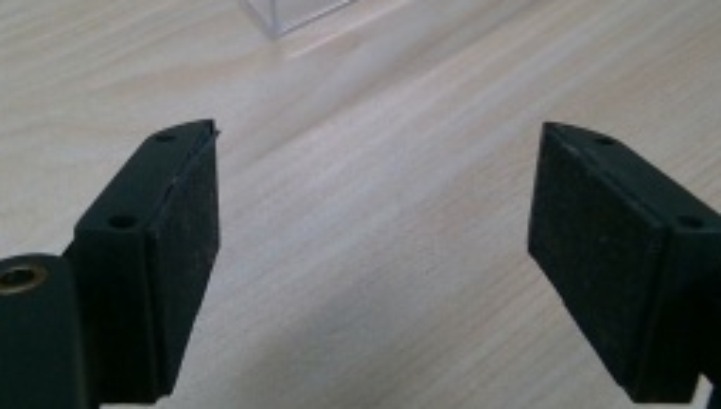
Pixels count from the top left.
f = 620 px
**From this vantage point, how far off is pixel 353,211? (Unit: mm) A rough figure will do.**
The camera is 156 mm from pixel 353,211.

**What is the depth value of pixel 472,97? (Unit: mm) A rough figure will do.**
About 175 mm from the camera.

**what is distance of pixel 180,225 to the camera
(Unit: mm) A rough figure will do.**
82 mm, roughly.

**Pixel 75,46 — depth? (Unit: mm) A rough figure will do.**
Approximately 173 mm.

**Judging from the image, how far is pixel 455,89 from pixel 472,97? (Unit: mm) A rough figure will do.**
Best guess: 5 mm.

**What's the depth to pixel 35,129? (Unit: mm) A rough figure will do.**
160 mm from the camera.

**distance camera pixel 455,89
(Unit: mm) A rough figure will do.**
It's 176 mm away.

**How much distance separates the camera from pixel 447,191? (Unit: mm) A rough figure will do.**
It's 160 mm away.

